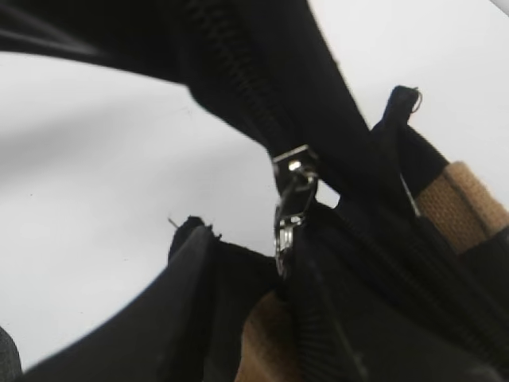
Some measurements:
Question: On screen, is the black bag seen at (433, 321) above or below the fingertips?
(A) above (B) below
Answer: (B)

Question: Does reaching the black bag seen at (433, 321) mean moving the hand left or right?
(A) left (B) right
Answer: (B)

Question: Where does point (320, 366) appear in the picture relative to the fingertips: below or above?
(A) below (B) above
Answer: (A)

